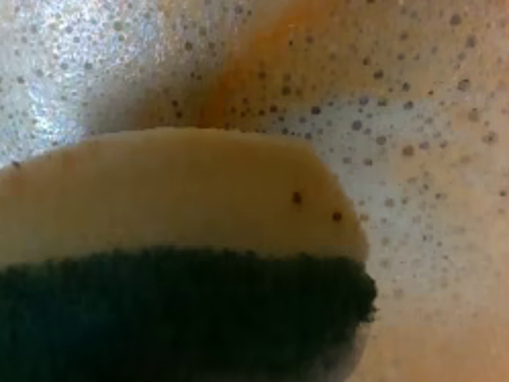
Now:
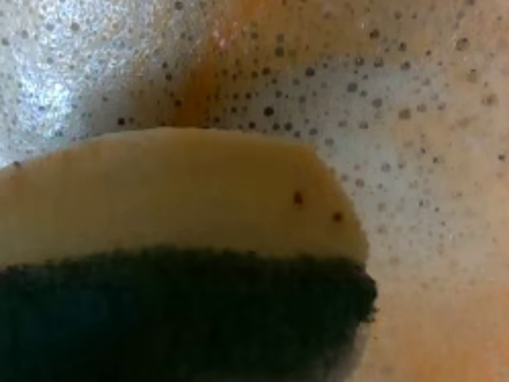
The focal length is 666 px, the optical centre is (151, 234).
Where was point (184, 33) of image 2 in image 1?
[194, 73]
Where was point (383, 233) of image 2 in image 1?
[387, 267]
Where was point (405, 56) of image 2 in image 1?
[408, 95]
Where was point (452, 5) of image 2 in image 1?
[454, 47]
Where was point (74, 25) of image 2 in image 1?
[88, 64]
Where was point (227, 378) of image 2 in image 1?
on the gripper
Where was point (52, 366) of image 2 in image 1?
on the gripper
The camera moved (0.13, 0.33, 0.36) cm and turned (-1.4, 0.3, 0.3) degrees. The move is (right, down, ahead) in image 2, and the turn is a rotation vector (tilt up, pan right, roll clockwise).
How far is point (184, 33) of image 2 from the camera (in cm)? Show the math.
Same point in image 1: (194, 73)
Lens distortion: small
With the camera's turn undone = (194, 73) rotated by (1.4, -0.3, -0.3) degrees = (190, 56)
Shift in y = 56 − 33 = 23 px
Pixels from centre = 56 − 234 = -178 px
Depth = (focal length × move down − pixels from centre × move ahead) / shift = (666 × 0.33 − (-178) × 0.36) / 23 = (219.78 − (-64.08)) / 23 = 283.86 / 23 = 12.3 cm
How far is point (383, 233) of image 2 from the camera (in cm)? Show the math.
Same point in image 1: (387, 267)
Lens distortion: small
With the camera's turn undone = (387, 267) rotated by (1.4, -0.3, -0.3) degrees = (383, 249)
Shift in y = 249 − 233 = 16 px
Pixels from centre = 249 − 234 = 15 px
Depth = (focal length × move down − pixels from centre × move ahead) / shift = (666 × 0.33 − 15 × 0.36) / 16 = (219.78 − 5.4) / 16 = 214.38 / 16 = 13.4 cm
